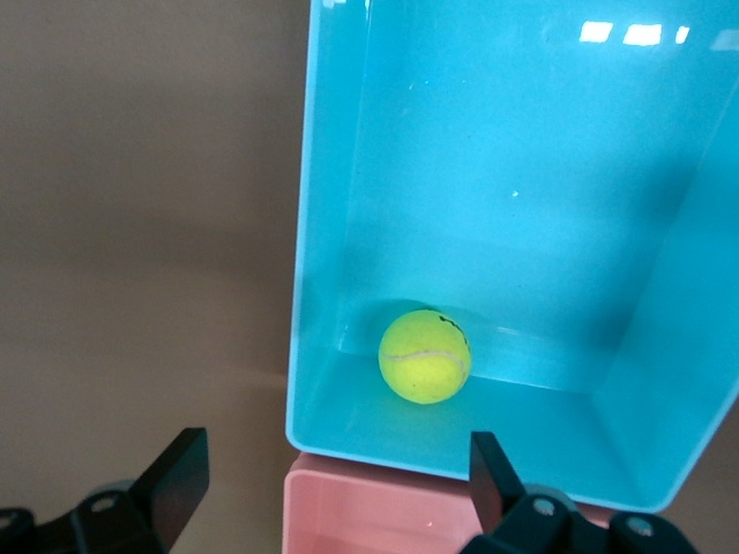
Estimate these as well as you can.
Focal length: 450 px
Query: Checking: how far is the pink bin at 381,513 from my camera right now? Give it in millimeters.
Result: 441 mm
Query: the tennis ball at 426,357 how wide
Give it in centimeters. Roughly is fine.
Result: 7 cm
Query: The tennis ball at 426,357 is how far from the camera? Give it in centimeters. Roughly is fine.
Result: 30 cm
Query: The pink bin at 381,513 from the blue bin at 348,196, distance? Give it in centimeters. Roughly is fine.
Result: 32 cm
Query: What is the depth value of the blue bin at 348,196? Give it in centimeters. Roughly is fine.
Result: 31 cm
